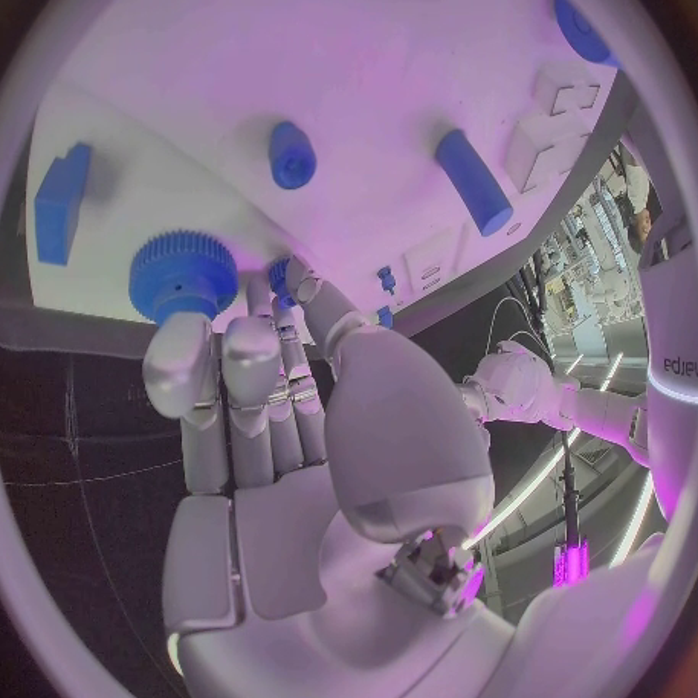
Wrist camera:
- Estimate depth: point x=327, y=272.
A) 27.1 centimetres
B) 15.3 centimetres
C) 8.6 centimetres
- B)
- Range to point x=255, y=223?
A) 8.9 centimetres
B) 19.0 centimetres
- A)
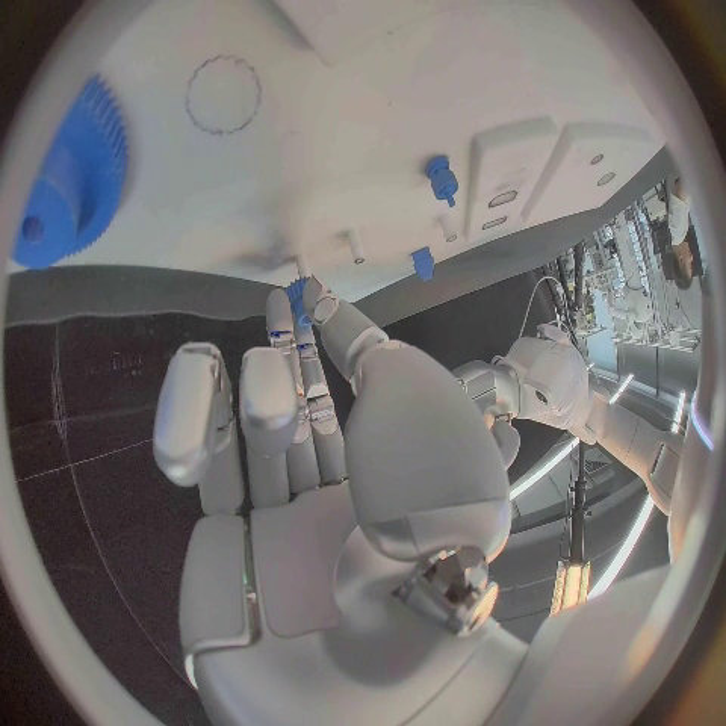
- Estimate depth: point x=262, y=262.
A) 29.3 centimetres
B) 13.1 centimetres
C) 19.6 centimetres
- B)
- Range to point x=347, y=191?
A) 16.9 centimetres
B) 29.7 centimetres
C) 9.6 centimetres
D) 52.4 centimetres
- C)
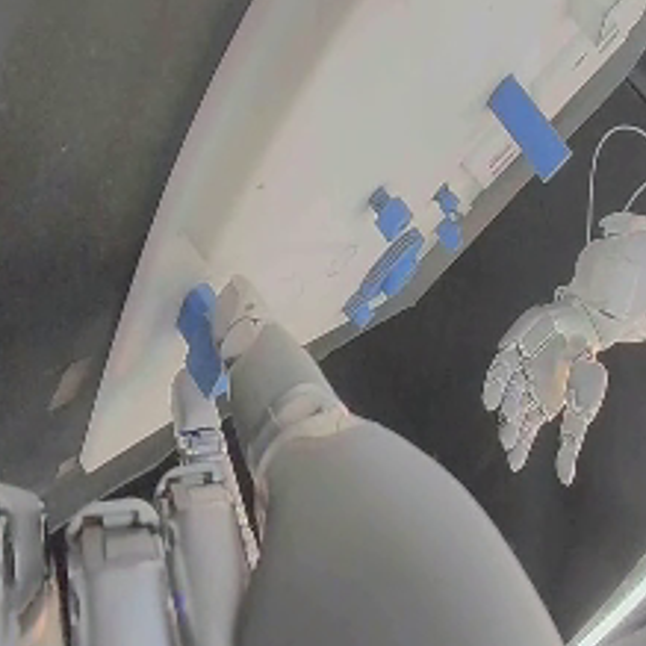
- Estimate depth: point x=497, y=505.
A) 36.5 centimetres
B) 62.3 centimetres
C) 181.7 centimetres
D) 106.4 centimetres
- D)
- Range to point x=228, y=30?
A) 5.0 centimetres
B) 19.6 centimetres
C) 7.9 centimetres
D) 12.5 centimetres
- C)
